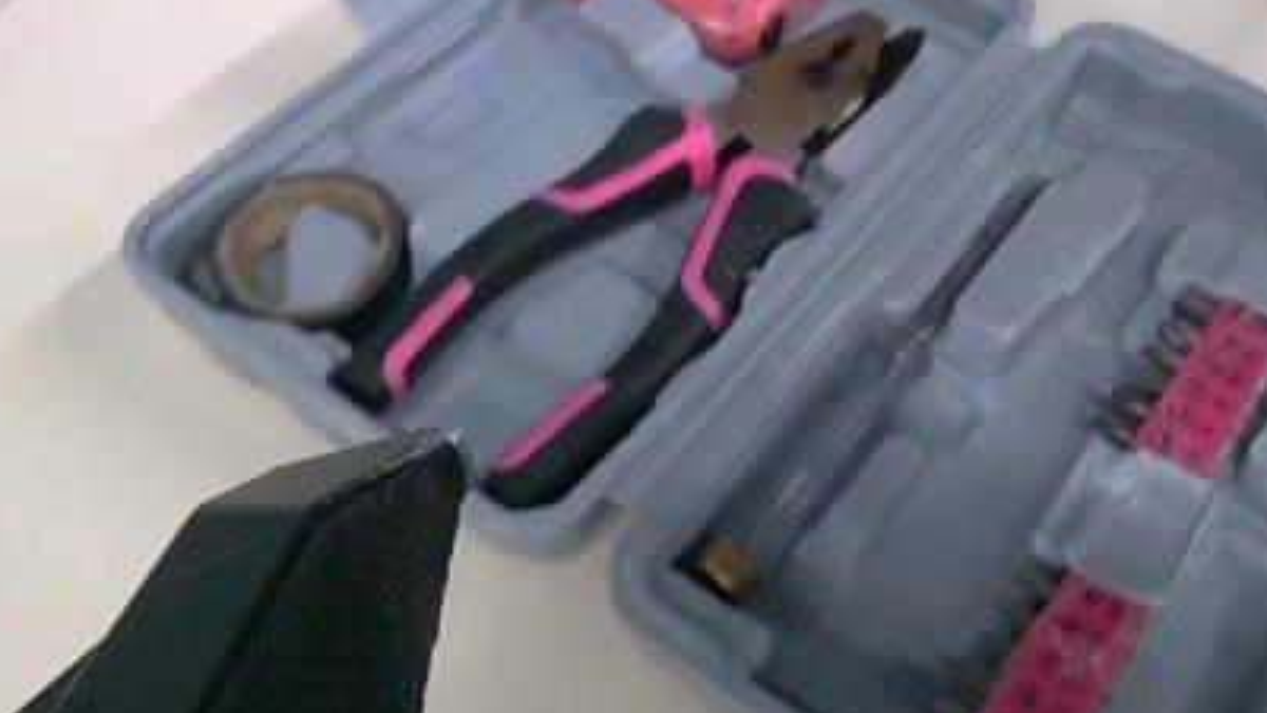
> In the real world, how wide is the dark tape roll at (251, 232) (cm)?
4.4 cm
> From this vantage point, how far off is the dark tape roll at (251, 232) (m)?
0.267 m
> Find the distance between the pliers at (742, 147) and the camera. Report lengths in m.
0.284 m
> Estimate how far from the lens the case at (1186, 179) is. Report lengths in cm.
29.0 cm
